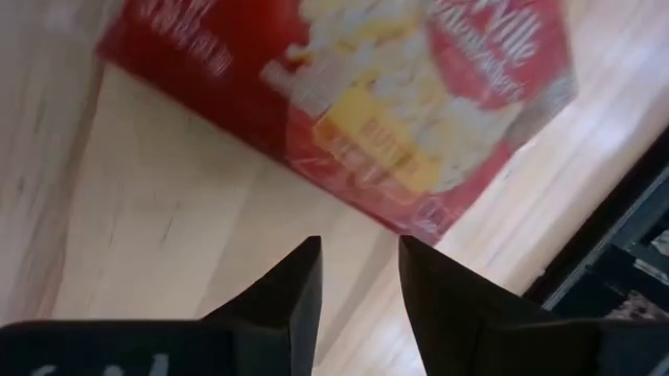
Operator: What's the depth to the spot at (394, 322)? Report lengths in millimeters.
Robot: The depth is 234 mm.
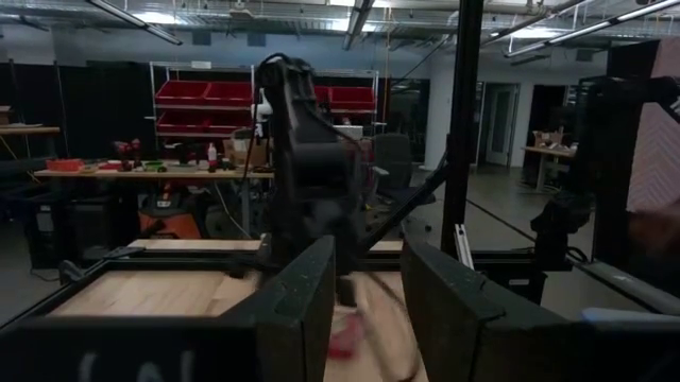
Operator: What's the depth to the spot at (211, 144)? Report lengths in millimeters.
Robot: The depth is 3064 mm.
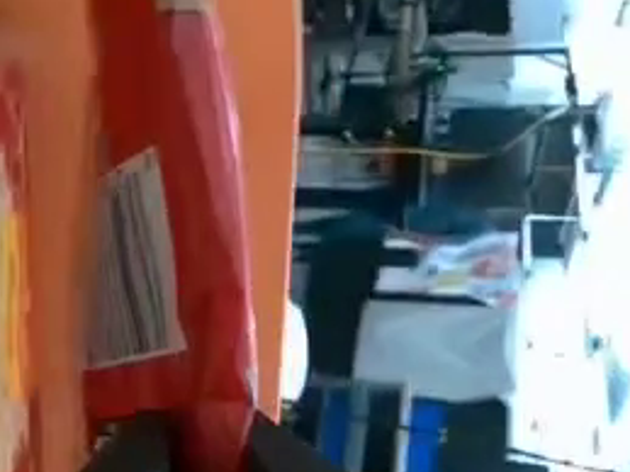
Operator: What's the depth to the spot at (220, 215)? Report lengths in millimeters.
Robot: The depth is 101 mm.
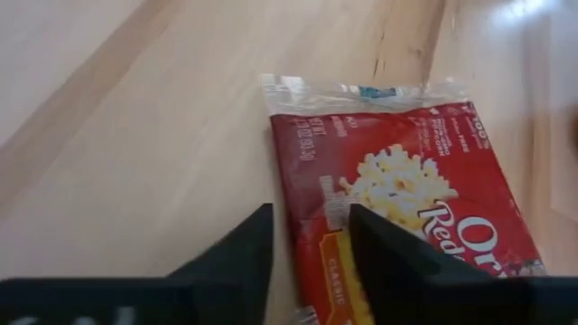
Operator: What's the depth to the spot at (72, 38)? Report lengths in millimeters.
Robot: The depth is 103 mm.
